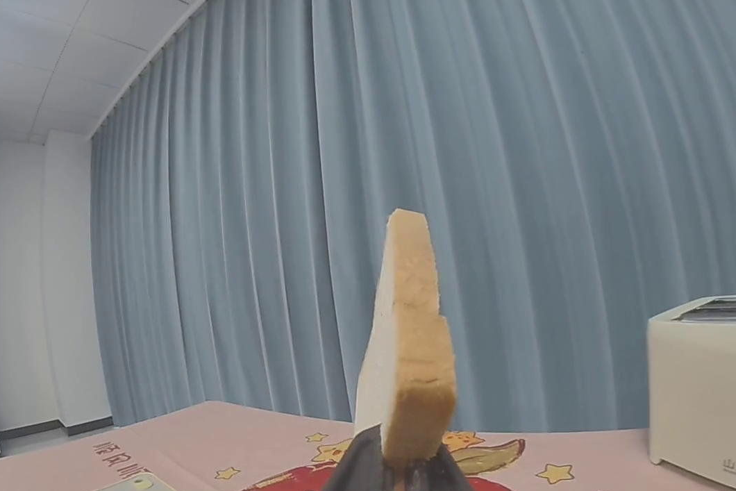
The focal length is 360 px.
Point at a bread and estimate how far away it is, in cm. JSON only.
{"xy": [409, 354], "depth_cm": 7.4}
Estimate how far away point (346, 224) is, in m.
1.167
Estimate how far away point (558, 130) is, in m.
0.853
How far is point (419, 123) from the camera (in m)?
1.049
